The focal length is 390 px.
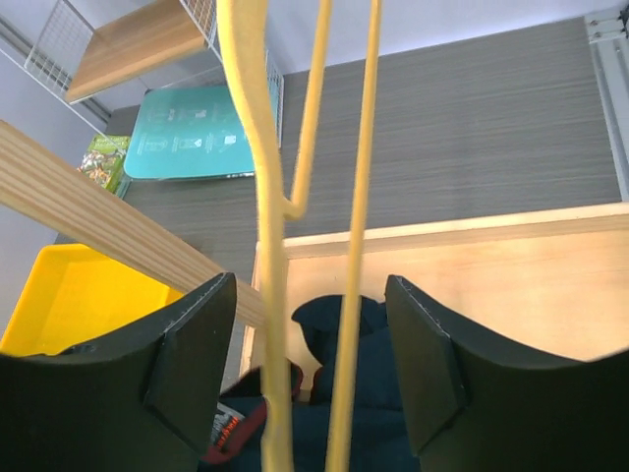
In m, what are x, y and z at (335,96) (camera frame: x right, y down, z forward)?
(0.040, -0.280, 0.775)

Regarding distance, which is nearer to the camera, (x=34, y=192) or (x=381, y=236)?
(x=34, y=192)

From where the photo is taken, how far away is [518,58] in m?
0.661

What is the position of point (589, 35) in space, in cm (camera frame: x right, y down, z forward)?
(45.4, -33.2, 63.3)

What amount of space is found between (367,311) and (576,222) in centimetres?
28.7

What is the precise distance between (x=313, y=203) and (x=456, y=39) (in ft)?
1.386

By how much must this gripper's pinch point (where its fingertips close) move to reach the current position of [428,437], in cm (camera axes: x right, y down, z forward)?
(3.1, 3.2, -5.4)

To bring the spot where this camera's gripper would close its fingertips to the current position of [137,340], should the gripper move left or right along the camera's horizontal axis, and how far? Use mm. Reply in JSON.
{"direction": "left", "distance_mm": 35}

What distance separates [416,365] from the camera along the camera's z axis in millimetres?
107

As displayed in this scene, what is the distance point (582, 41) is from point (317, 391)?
697 mm

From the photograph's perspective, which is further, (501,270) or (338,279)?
(338,279)

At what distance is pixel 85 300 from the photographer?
30.53 inches

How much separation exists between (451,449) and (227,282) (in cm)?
8.6

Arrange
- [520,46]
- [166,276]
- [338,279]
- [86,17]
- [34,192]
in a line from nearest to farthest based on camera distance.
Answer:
[34,192]
[166,276]
[338,279]
[520,46]
[86,17]

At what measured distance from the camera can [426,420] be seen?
0.319 feet

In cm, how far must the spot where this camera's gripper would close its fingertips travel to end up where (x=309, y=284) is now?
46.4

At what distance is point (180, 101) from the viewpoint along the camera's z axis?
0.840 metres

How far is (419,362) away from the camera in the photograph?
0.103 m

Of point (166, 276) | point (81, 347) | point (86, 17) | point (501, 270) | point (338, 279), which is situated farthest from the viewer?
point (86, 17)

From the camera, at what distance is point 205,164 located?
2.473 ft

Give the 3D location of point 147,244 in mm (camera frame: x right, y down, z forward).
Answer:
(-156, 8, 356)

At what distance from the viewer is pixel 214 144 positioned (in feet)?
2.546

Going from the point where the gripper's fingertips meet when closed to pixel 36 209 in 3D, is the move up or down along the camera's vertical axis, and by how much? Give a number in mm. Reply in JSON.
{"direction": "up", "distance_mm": 36}

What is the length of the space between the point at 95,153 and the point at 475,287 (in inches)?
34.41

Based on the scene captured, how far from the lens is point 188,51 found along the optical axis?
1.870ft

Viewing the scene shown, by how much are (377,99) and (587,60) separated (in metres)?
0.342

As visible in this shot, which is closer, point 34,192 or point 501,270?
point 34,192
